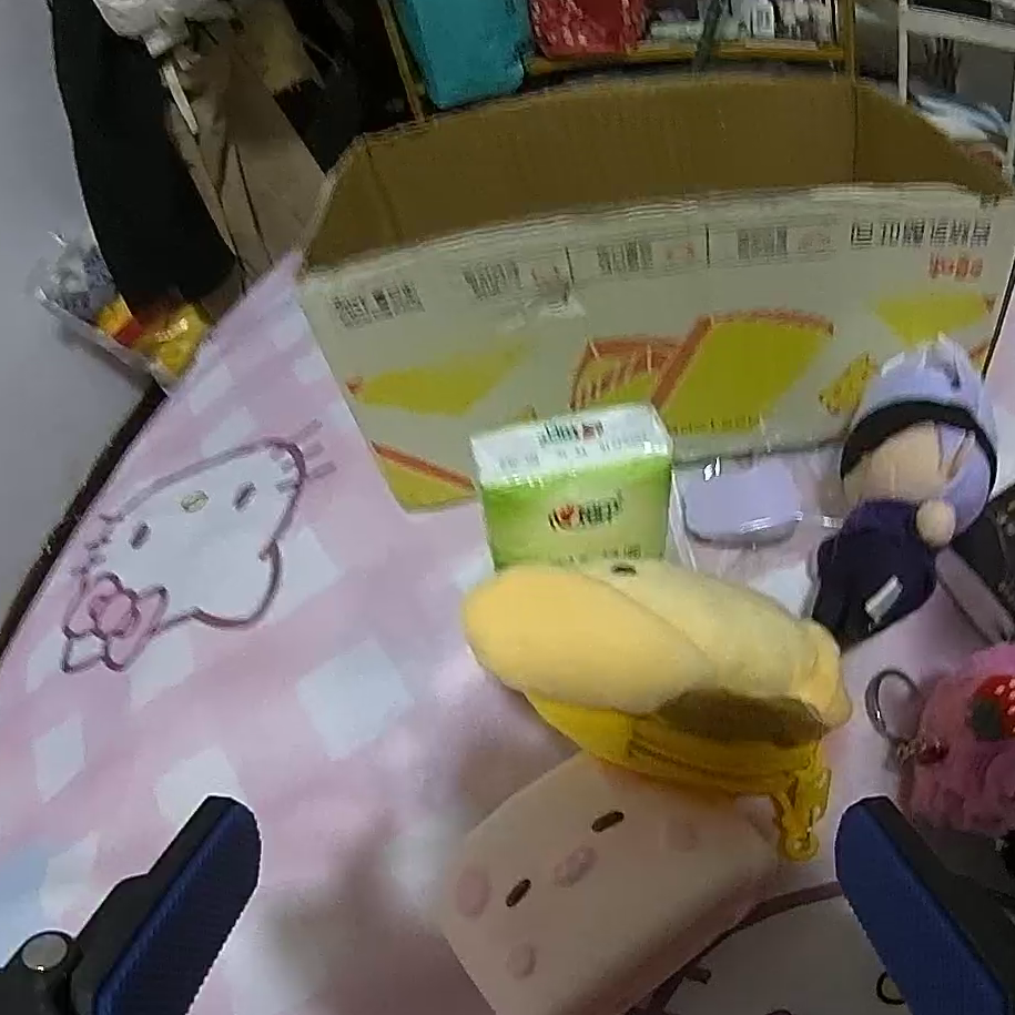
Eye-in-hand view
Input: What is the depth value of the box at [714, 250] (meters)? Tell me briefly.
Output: 0.177 meters.
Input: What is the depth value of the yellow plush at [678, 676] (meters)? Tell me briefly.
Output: 0.144 meters.
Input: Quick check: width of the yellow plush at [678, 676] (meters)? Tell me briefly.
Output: Around 0.050 meters across.
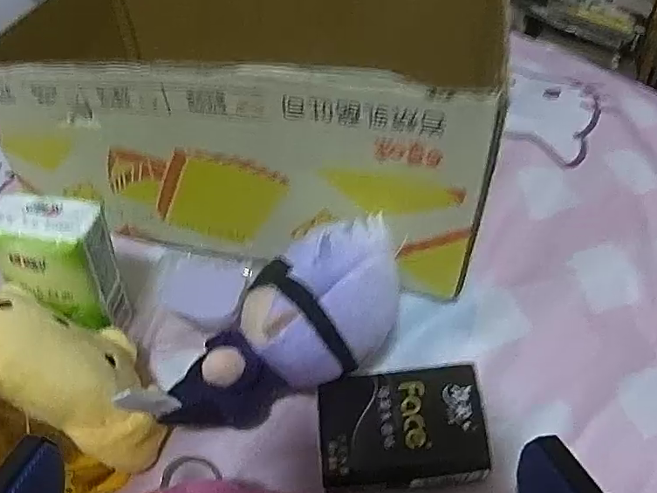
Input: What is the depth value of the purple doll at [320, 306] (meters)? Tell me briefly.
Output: 0.176 meters.
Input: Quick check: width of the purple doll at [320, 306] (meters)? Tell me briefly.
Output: Around 0.043 meters across.
